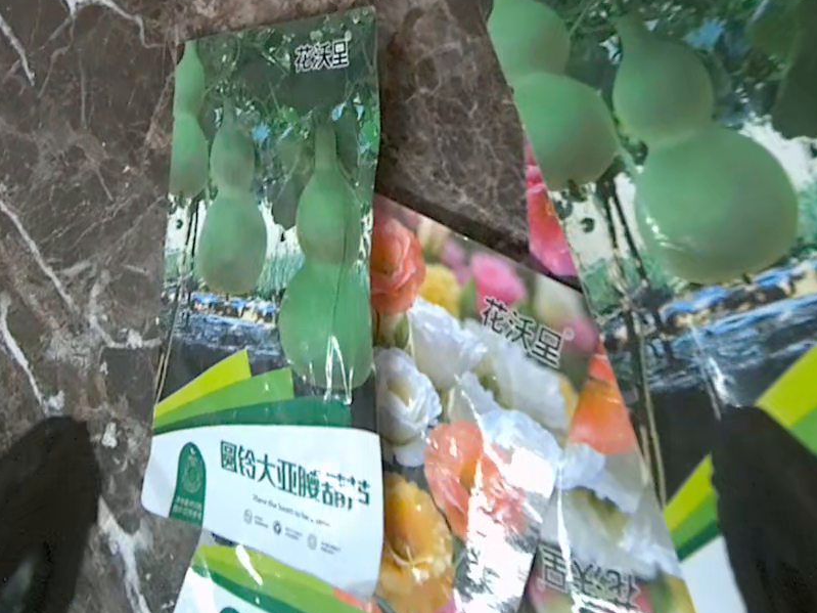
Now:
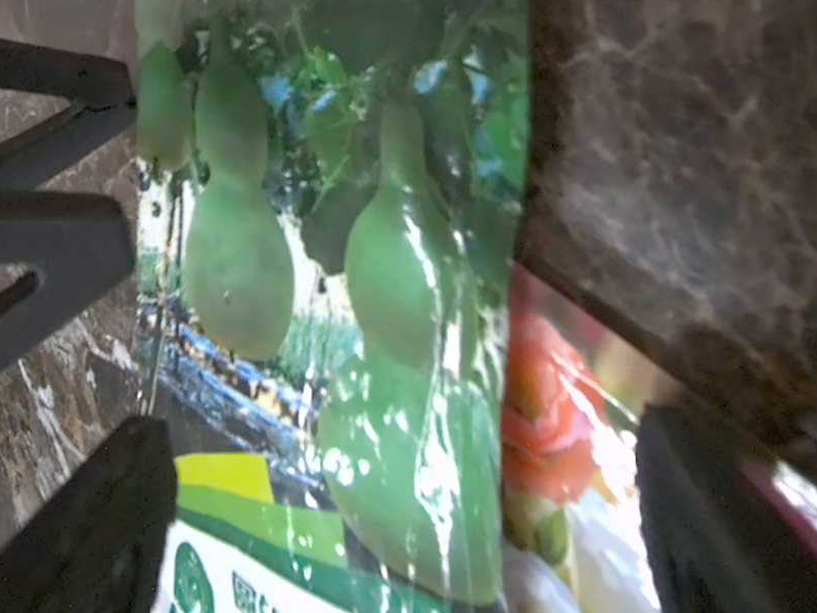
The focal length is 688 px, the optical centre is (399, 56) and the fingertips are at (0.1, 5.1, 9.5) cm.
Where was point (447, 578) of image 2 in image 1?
[348, 378]
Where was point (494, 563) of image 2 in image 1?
[369, 357]
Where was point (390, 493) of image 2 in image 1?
[318, 340]
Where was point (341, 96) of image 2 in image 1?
[295, 128]
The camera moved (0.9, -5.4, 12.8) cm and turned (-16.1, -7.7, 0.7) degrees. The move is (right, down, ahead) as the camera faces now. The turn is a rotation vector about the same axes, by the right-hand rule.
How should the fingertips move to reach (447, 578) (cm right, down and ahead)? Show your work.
Same point in image 1: (348, 378)
Lens distortion: small
Without the rotation = (348, 378) rotated by (16.1, 7.7, -0.7) degrees = (444, 164)
Disparity in y = 164 − 578 = -414 px
Pixels from centre = 164 − 56 = 108 px
Depth = (focal length × move down − pixels from centre × move ahead) / disparity = (688 × (-5.4) − 108 × 12.8) / (-414) = (-3715.2 − 1382.4) / (-414) = -5097.6 / (-414) = 12.3 cm
Right of the camera ≈ 0.9 cm
Down from the camera ≈ 8.7 cm
Offset = (right, down, depth) − fingertips = (0.9, 8.7, 12.3) − (0.1, 5.1, 9.5) = (0.8, 3.6, 2.8) cm
Is that point where the fingertips would close? no
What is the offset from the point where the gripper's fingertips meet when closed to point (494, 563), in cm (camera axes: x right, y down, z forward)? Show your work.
Same point in image 1: (369, 357)
Lens distortion: small
Without the rotation = (369, 357) rotated by (16.1, 7.7, -0.7) degrees = (463, 147)
Disparity in y = 147 − 563 = -416 px
Pixels from centre = 147 − 56 = 91 px
Depth = (focal length × move down − pixels from centre × move ahead) / disparity = (688 × (-5.4) − 91 × 12.8) / (-416) = (-3715.2 − 1164.8) / (-416) = -4880 / (-416) = 11.7 cm
Right of the camera ≈ 1.6 cm
Down from the camera ≈ 8.0 cm
Offset = (right, down, depth) − fingertips = (1.6, 8.0, 11.7) − (0.1, 5.1, 9.5) = (1.5, 2.9, 2.2) cm
Is that point where the fingertips would close? no
